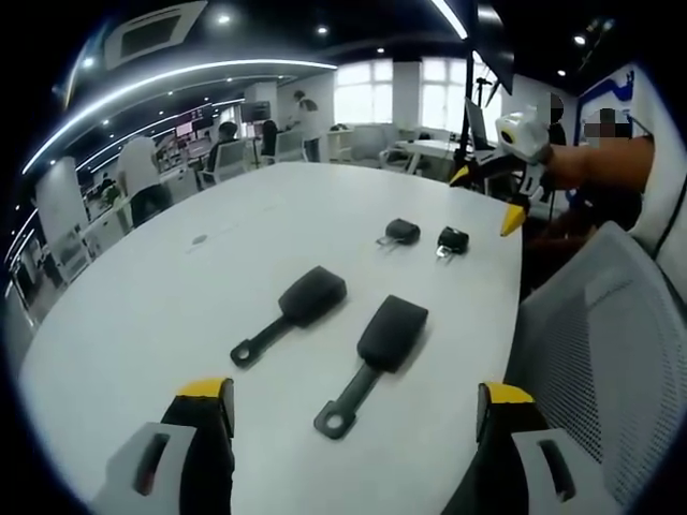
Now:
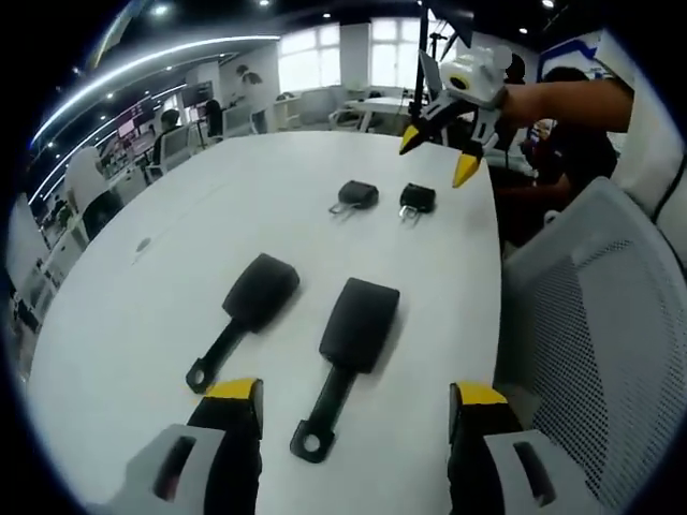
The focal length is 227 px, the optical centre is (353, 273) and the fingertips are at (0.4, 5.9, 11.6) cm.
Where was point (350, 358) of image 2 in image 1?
[380, 358]
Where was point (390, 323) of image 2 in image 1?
[417, 335]
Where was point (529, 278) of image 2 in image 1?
[541, 314]
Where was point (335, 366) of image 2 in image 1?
[366, 362]
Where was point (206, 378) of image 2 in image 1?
[250, 356]
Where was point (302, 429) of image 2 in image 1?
[328, 408]
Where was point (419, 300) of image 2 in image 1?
[444, 322]
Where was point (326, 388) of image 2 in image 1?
[356, 379]
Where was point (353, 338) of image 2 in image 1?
[386, 342]
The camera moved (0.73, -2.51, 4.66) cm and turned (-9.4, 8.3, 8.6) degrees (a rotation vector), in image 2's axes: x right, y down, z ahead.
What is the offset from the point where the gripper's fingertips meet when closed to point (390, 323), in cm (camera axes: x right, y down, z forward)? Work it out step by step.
In image 1: (417, 335)
Lens distortion: small
Without the rotation = (417, 335) rotated by (9.4, -8.3, -8.6) degrees = (387, 288)
Shift in y = 288 - 323 = -35 px
Pixels from centre = 288 - 273 = 15 px
Depth = (focal length * move down - pixels from centre * move ahead) / shift = (227 * (-2.51) - 15 * 4.66) / (-35) = (-569.77 - 69.9) / (-35) = -639.67 / (-35) = 18.3 cm
Right of the camera ~ 3.1 cm
Down from the camera ~ 4.2 cm
Offset = (right, down, depth) - fingertips = (3.1, 4.2, 18.3) - (0.4, 5.9, 11.6) = (2.7, -1.7, 6.7) cm
Between the fingers? no
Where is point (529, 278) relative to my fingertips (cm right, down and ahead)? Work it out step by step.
In image 1: (541, 314)
Lens distortion: too large to triangulate
Depth by eye ~ 20.5 cm
Right of the camera ~ 20.5 cm
Down from the camera ~ 0.6 cm
Offset = (right, down, depth) - fingertips = (20.5, 0.6, 20.5) - (0.4, 5.9, 11.6) = (20.1, -5.3, 8.9) cm
Between the fingers? no
